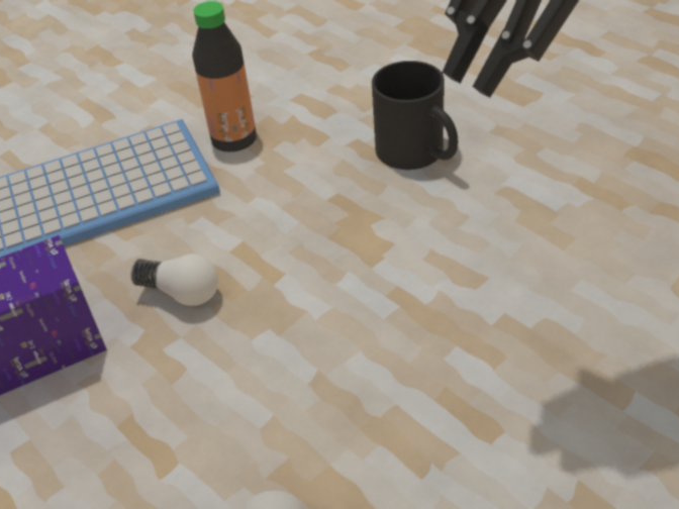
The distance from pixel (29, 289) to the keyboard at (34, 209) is 20.8 cm.
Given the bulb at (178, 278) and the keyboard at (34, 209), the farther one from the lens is the keyboard.
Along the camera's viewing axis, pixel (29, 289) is 68.9 cm out.
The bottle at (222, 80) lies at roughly 87.5 cm from the camera.
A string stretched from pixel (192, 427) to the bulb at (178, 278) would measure 13.6 cm.
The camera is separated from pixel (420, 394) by 69.9 cm.
